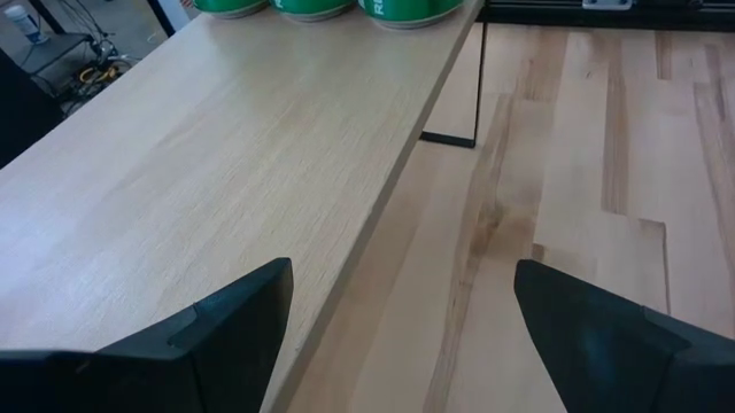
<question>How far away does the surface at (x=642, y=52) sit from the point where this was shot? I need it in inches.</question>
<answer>15.7 inches.</answer>
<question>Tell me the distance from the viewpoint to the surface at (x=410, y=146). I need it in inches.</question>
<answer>6.4 inches.</answer>
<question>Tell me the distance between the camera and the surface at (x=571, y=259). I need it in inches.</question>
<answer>10.5 inches.</answer>
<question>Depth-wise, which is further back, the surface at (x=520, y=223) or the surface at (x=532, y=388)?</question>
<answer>The surface at (x=520, y=223).</answer>
